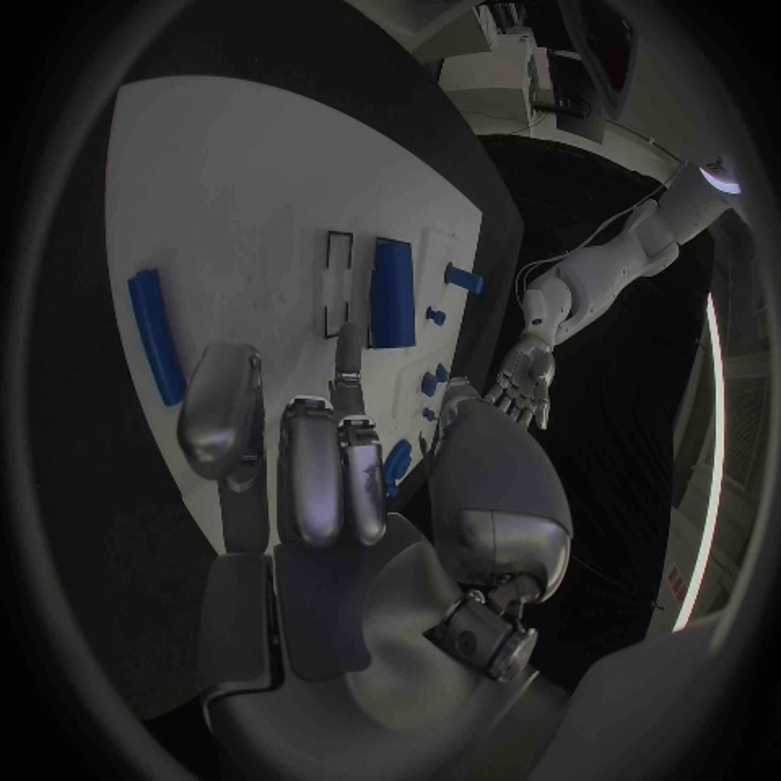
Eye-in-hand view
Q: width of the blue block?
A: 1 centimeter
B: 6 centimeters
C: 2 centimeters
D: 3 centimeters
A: D
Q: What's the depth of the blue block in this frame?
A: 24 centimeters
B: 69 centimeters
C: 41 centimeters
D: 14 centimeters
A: D
